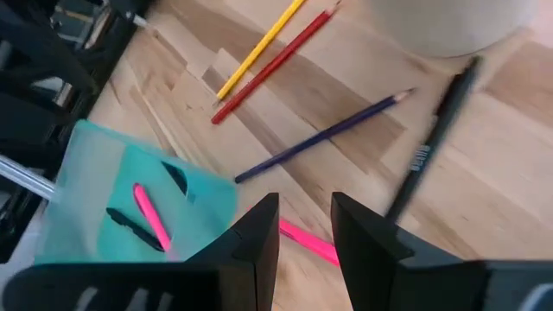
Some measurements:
Q1. If the camera image were accidentally flipped horizontally twice, which side of the gripper would the pink pen at 144,204 be on, right or left?
A1. left

Q2. Would a sideways shift to the camera's right take the gripper away from or toward the black pen at 119,218?
A2. away from

Q3. Of right or left, which half of the picture contains the pink pen at 144,204?
A3. left

